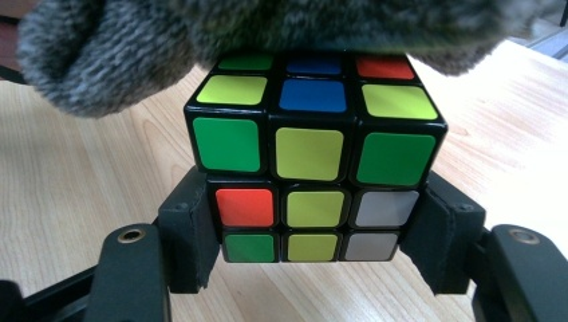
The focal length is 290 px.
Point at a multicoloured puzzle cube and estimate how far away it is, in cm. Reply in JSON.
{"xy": [311, 154], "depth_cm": 6.6}
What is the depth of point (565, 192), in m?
0.212
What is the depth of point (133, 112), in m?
0.246
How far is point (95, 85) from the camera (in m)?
0.077
